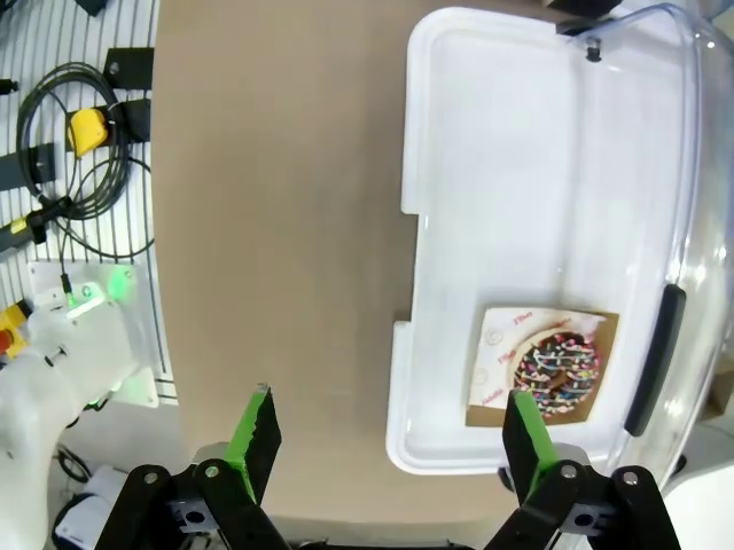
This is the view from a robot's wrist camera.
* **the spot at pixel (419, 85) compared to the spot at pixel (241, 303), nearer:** the spot at pixel (419, 85)
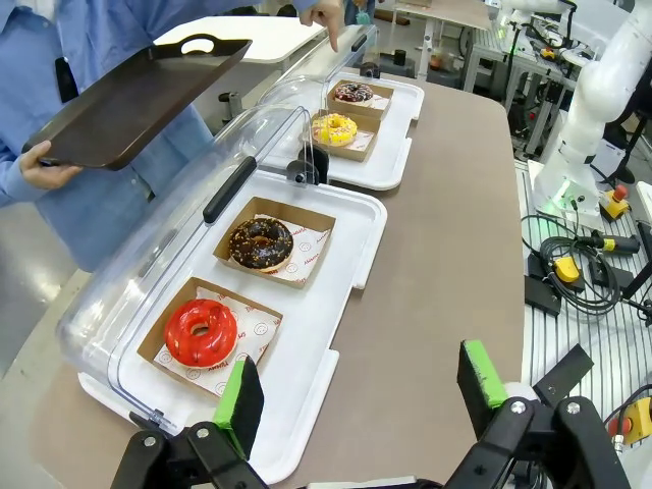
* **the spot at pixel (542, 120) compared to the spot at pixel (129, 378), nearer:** the spot at pixel (129, 378)
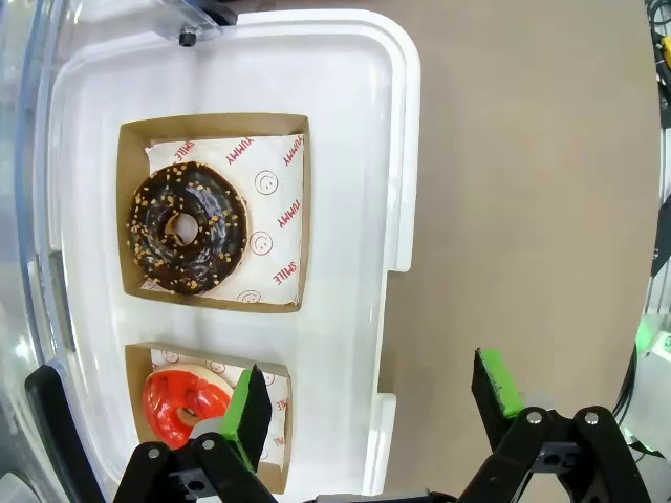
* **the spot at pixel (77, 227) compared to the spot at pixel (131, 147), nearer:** the spot at pixel (131, 147)
